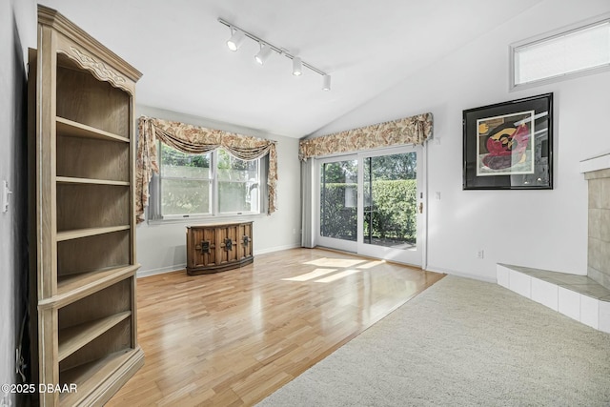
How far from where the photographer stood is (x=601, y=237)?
2537 mm

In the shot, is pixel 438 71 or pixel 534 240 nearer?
pixel 534 240

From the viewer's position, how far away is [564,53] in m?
3.05

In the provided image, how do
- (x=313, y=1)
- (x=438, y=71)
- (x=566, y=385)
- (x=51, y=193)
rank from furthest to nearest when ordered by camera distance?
(x=438, y=71) > (x=313, y=1) > (x=566, y=385) > (x=51, y=193)

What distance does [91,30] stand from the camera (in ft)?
7.68

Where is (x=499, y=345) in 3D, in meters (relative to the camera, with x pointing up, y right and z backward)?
(-1.05, 1.44, -2.01)

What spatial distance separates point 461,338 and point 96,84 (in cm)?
318

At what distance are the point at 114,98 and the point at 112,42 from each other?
1211mm

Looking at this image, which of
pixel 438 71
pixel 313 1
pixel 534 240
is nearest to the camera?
pixel 313 1

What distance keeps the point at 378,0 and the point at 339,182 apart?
129 inches

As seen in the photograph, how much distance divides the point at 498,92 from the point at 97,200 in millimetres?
4405

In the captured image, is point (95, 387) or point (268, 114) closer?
point (95, 387)

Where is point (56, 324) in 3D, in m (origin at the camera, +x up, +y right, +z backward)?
(-0.57, -1.17, -1.28)

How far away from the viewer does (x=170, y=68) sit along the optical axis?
122 inches

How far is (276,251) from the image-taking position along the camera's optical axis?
5500 mm

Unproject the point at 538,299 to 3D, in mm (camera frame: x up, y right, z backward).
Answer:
(-980, 2373, -2762)

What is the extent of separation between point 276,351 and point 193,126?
3.51 meters

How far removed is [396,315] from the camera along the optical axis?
99.2 inches

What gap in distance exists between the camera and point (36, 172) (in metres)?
1.22

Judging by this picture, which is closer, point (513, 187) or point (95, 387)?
point (95, 387)

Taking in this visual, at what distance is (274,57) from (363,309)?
3016 mm

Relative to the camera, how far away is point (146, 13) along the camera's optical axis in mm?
2314

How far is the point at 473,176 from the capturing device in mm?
3645
